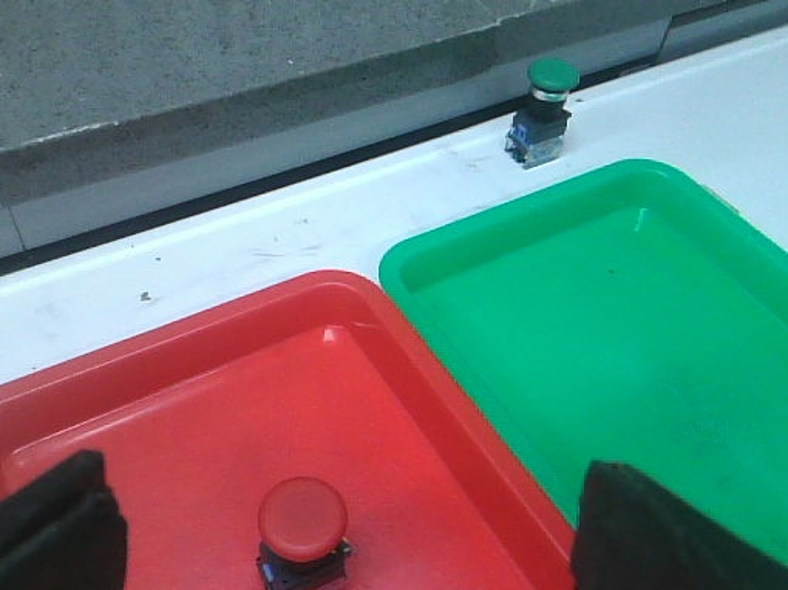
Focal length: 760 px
[request] Do you know how wide the red button at (302, 513) is (mm)?
[reply] about 37 millimetres
[request] Of the green button at (549, 73) and the red tray at (305, 377), which one is farther from the camera?
[reply] the green button
